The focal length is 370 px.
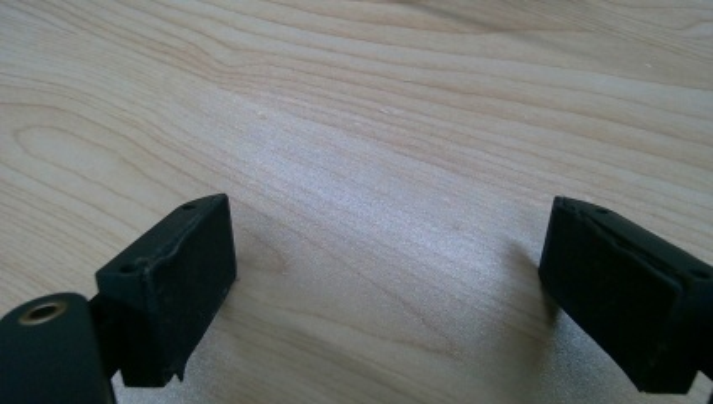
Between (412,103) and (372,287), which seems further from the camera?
(412,103)

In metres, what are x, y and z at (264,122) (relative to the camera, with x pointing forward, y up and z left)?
(0.124, 0.027, 0.031)

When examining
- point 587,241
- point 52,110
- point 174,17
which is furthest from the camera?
point 174,17

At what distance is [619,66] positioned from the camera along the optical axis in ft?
0.442

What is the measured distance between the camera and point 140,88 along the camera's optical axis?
0.131m

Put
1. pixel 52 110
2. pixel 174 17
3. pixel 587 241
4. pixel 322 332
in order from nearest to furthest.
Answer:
pixel 587 241, pixel 322 332, pixel 52 110, pixel 174 17

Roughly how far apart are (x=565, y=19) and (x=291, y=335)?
157 millimetres

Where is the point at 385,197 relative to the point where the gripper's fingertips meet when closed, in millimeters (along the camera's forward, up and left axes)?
(-1, 8, 0)

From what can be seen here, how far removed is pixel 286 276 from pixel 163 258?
0.137 feet

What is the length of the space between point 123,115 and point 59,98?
0.026m

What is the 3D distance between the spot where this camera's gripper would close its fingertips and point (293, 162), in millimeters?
35

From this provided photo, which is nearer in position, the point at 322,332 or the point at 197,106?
the point at 322,332

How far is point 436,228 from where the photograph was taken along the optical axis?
0.106m

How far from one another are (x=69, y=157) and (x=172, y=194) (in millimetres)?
39

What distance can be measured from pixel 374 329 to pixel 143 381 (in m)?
0.052

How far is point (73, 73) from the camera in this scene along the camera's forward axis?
0.439 feet

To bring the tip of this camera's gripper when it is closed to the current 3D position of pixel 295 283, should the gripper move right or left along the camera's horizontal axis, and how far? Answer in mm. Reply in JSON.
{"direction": "left", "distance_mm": 25}

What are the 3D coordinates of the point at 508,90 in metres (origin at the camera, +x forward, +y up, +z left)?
(0.130, 0.040, -0.054)

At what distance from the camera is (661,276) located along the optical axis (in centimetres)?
5.8

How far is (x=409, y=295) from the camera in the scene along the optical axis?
0.098 metres

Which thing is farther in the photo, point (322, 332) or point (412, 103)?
point (412, 103)

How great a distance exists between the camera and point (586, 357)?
0.091 meters

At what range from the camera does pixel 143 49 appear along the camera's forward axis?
0.457 ft

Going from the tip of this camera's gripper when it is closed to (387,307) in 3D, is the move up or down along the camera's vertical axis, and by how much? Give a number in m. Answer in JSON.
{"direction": "down", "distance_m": 0.021}

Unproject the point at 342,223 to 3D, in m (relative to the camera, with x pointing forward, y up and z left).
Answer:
(0.107, -0.006, 0.004)

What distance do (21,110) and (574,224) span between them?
173 millimetres

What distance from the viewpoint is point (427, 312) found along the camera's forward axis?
9.6 centimetres
